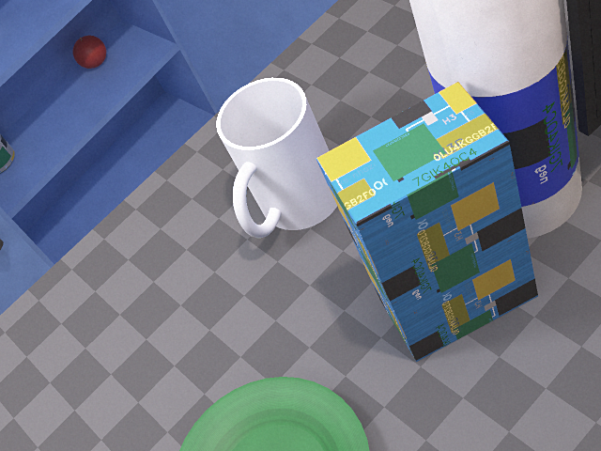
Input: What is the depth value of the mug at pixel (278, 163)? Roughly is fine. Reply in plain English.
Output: Approximately 672 mm.
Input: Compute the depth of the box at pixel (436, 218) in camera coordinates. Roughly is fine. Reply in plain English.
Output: Somewhere near 531 mm.
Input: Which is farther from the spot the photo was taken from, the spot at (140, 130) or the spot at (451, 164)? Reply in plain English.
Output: That's the spot at (140, 130).
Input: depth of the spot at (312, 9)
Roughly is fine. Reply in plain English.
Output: About 1648 mm from the camera.
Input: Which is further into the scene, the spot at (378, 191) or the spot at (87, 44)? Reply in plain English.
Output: Looks like the spot at (87, 44).
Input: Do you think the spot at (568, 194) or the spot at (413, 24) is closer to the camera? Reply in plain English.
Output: Looks like the spot at (568, 194).
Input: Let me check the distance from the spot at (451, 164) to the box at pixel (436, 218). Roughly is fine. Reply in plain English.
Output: About 37 mm, straight-line.
